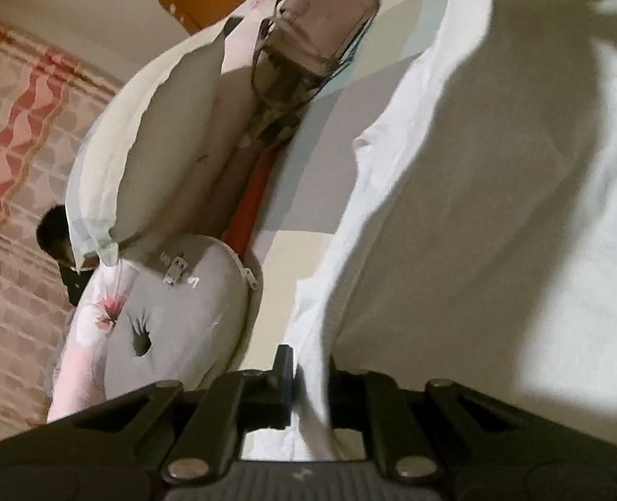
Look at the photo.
Depth comparison of the round grey cushion seen at (x=182, y=314) and the pinkish strappy bag seen at (x=322, y=23): the farther is the pinkish strappy bag.
The z-distance from the camera to the cream pillow seen at (x=151, y=142) is 50.0 centimeters.
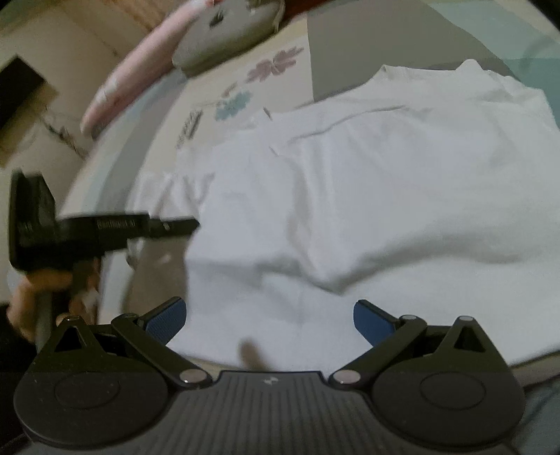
Depth comparison of the grey cushion seen at (x=224, y=38) and the pink pillow seen at (x=133, y=73): the farther is the pink pillow.
The z-distance from the camera to the spot at (x=307, y=213) is 18.5 centimeters.
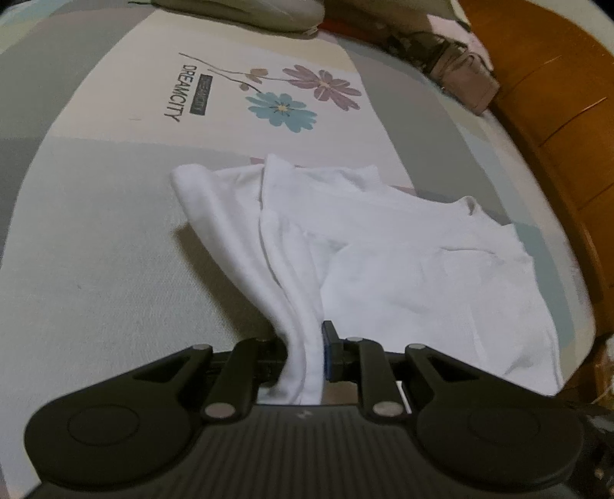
Depth comparison of the white garment seen at (x=403, y=245) and the bed seen at (x=96, y=268): the farther is the white garment.
The z-distance from the camera to the spot at (x=424, y=131) is 37.8 centimeters.
